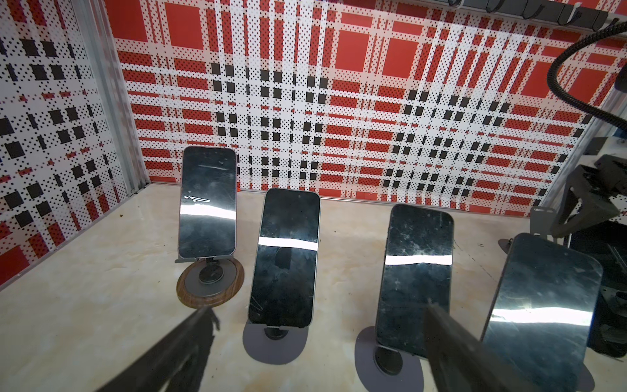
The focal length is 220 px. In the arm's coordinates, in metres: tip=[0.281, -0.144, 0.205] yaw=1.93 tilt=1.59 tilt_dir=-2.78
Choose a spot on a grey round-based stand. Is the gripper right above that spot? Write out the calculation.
Grey round-based stand: pixel (271, 349)
Spot straight below the gripper: below the image
Gap right in the image: about -0.031 m
Gap up in the image: about 0.103 m
Image right, in the arm's axes = (cos(yaw), sin(yaw)) = (cos(1.93), sin(1.93)) = (-0.352, 0.936)
Image up, in the arm's axes = (-sin(yaw), cos(yaw)) = (-0.936, -0.352)
Move = gap right * image right + gap up * image up = -0.031 * (-0.352, 0.936) + 0.103 * (-0.936, -0.352) = (-0.085, -0.065) m
Goal = tip + move = (0.281, -0.144) + (-0.085, -0.065) = (0.196, -0.209) m
Length of the move = sqrt((-0.085)^2 + (-0.065)^2) = 0.107 m
Lined up (within 0.02 m)? 0.107 >= 0.02, so no
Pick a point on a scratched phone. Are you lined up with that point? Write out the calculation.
Scratched phone: pixel (207, 181)
Spot straight below the gripper: below the image
Gap right in the image: about -0.145 m
Gap up in the image: about 0.224 m
Image right, in the arm's axes = (cos(yaw), sin(yaw)) = (cos(1.93), sin(1.93)) = (-0.352, 0.936)
Image up, in the arm's axes = (-sin(yaw), cos(yaw)) = (-0.936, -0.352)
Move = gap right * image right + gap up * image up = -0.145 * (-0.352, 0.936) + 0.224 * (-0.936, -0.352) = (-0.159, -0.215) m
Goal = tip + move = (0.281, -0.144) + (-0.159, -0.215) = (0.122, -0.359) m
Length of the move = sqrt((-0.159)^2 + (-0.215)^2) = 0.267 m
Lined up (within 0.02 m)? 0.267 >= 0.02, so no
